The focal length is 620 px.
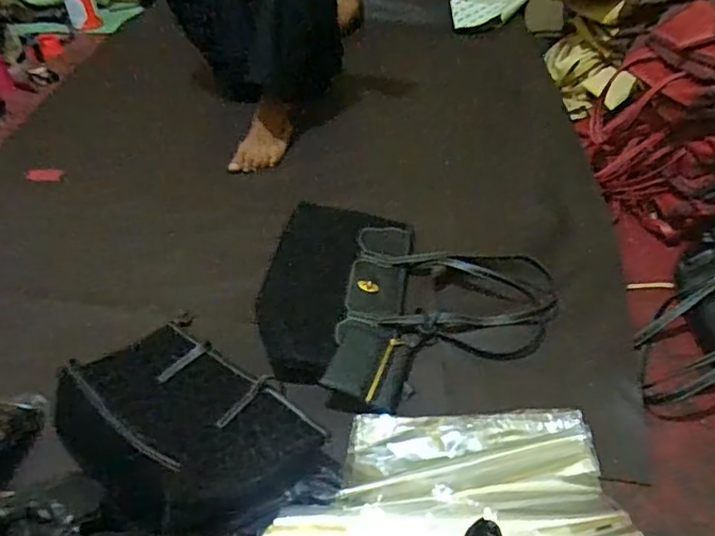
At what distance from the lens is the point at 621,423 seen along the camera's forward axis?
850mm

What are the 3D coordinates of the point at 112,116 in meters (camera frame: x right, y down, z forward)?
(-0.604, -0.375, 1.575)

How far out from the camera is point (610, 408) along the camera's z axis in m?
0.87

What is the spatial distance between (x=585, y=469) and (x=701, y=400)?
213 mm

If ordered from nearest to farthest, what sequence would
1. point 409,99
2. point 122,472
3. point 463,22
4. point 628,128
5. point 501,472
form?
1. point 122,472
2. point 501,472
3. point 628,128
4. point 409,99
5. point 463,22

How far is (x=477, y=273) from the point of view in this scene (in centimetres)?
103.7

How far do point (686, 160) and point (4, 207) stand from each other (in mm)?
1490

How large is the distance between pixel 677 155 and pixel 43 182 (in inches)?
56.71

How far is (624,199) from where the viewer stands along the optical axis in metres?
1.25

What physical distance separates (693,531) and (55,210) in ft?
4.82

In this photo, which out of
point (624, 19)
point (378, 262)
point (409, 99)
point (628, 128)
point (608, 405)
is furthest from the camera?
point (409, 99)

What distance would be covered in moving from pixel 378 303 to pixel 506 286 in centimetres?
21.6

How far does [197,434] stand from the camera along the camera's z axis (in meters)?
0.78

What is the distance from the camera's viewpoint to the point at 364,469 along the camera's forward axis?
82.1 cm

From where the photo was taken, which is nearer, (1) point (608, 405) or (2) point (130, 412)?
(2) point (130, 412)

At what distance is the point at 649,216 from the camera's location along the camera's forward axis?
1209 millimetres

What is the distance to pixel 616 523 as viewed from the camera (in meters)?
0.71

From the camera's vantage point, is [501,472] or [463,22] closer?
[501,472]

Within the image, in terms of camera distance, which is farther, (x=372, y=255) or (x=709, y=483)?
(x=372, y=255)

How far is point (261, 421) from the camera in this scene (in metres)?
0.80

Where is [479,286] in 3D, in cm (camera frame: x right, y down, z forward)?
(20.4, 3.1, 102.4)

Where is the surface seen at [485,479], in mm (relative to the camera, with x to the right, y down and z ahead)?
(164, 269, 781)

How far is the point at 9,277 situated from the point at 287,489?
965mm
